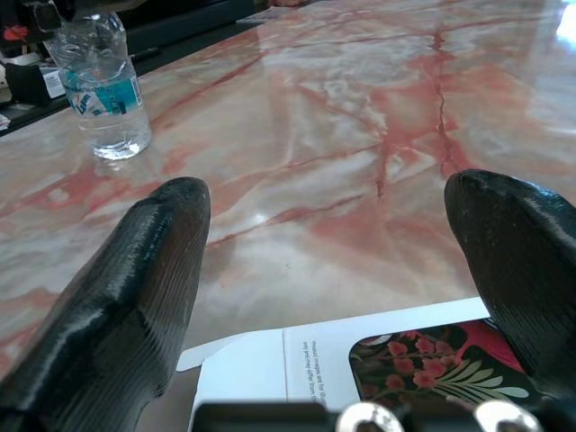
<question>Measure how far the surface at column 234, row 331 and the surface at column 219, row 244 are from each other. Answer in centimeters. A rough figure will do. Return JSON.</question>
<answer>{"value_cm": 6}</answer>
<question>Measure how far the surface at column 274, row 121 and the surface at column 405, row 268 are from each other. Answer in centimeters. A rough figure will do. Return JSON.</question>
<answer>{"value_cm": 19}</answer>
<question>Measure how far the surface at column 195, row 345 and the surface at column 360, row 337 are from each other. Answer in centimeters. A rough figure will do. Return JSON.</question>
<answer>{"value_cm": 7}</answer>
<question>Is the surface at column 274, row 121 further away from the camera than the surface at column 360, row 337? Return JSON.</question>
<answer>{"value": true}</answer>
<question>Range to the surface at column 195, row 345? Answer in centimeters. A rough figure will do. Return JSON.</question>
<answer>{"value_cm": 15}</answer>
